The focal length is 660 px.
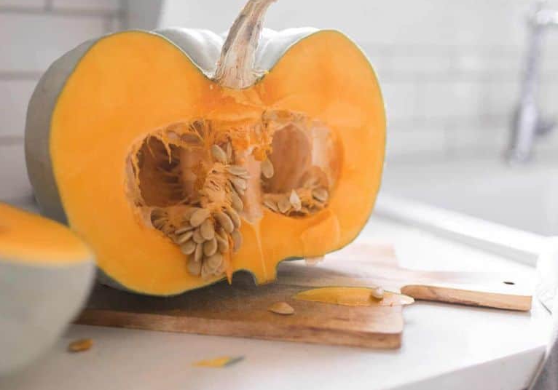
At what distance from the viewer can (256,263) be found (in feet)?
1.69

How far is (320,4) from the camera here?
3.14 ft

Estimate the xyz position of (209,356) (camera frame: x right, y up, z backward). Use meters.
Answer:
(-0.05, -0.10, -0.43)

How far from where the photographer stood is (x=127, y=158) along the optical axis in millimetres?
466

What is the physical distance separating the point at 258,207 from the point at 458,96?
2.49ft

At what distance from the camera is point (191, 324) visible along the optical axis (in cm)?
46

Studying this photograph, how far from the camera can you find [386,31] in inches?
41.5

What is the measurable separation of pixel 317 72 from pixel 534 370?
27 cm

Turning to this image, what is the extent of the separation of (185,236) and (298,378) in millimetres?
139

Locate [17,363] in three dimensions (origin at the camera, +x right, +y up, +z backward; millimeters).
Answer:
(-126, -82, -316)

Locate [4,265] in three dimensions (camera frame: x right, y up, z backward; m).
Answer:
(-0.12, -0.03, -0.28)

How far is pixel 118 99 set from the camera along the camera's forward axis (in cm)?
45

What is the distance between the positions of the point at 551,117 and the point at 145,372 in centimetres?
112

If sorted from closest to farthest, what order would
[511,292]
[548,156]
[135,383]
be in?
[135,383] < [511,292] < [548,156]

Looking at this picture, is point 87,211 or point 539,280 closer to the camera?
point 87,211

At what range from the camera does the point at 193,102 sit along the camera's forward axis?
488mm

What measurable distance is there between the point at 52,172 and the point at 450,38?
89 centimetres

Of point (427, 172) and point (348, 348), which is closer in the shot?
point (348, 348)

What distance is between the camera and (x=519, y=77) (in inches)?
50.6

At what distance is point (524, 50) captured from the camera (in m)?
1.28

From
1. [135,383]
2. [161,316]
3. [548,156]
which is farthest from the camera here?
[548,156]

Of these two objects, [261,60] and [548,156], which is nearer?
[261,60]

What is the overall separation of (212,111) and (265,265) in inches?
5.0
